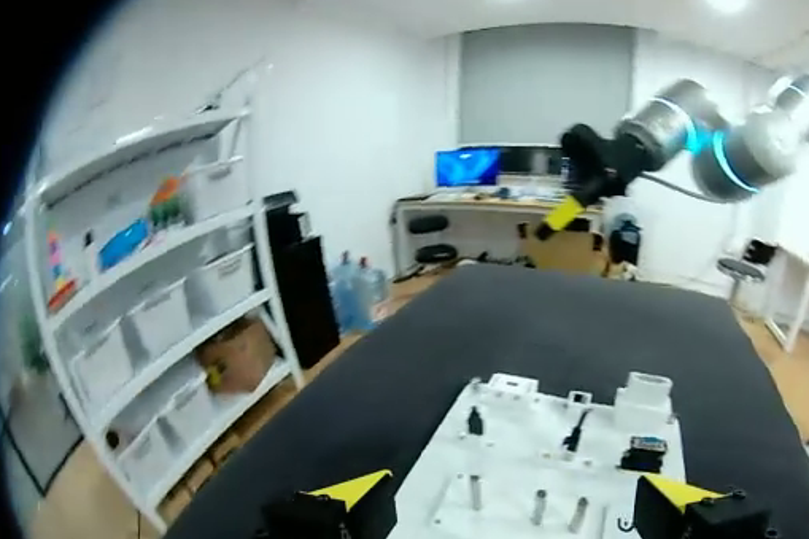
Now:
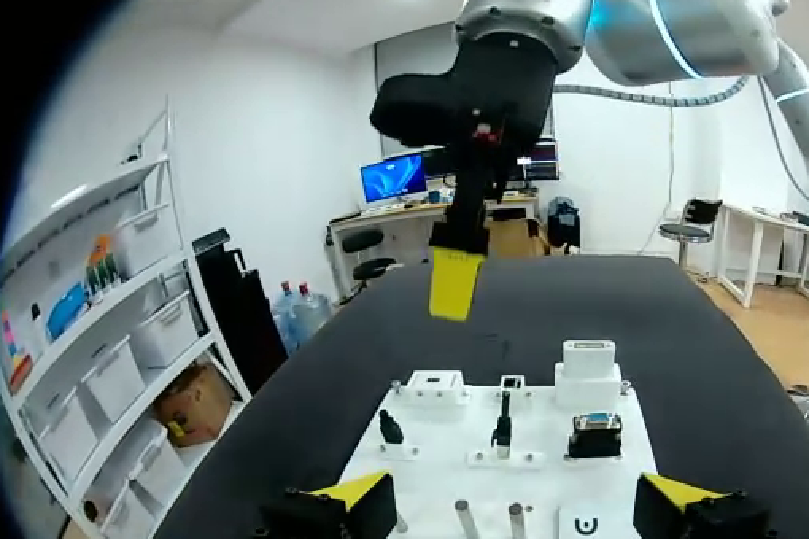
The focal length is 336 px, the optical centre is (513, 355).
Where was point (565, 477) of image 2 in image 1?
[614, 483]
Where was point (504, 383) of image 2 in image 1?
[573, 398]
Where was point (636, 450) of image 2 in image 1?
[672, 470]
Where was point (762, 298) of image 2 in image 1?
[803, 346]
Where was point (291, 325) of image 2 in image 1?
[346, 295]
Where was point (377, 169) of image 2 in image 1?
[451, 156]
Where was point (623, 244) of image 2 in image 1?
[680, 269]
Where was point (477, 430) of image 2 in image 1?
[545, 433]
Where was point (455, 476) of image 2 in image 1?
[525, 469]
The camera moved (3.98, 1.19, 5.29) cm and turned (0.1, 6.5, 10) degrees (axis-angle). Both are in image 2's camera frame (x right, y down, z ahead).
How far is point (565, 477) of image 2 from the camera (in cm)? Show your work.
In image 1: (614, 483)
Lens distortion: too large to triangulate
Depth by eye ≈ 23.5 cm
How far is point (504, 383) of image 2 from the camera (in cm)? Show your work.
In image 1: (573, 398)
Lens distortion: small
With the camera's turn undone = (573, 398) rotated by (-0.1, -6.5, -10) degrees = (541, 390)
Shift in x = 541 − 504 = 37 px
Pixels from centre = 541 − 513 = 28 px
Depth = (focal length × move right − pixels from centre × move ahead) ÷ shift = (336 × 3.98 − 28 × 5.29) ÷ 37 = (1337.28 − 148.12) ÷ 37 = 1189.16 ÷ 37 = 32.1 cm
